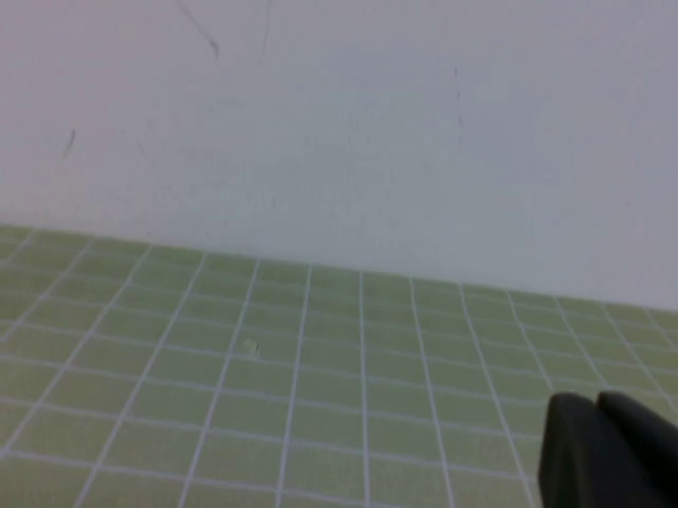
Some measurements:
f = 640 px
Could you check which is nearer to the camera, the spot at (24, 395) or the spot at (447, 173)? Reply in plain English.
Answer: The spot at (24, 395) sits closer.
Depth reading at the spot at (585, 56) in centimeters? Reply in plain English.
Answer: That's 53.8 cm.
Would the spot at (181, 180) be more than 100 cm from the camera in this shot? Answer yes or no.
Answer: No
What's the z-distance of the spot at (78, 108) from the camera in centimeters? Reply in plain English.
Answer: Looks like 54.4 cm.
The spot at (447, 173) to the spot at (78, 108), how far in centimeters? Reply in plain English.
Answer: ~32.3 cm
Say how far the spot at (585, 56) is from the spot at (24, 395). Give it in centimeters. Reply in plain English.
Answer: Best guess: 49.1 cm.
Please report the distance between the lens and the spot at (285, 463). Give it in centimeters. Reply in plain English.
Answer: It's roughly 37.9 cm from the lens.
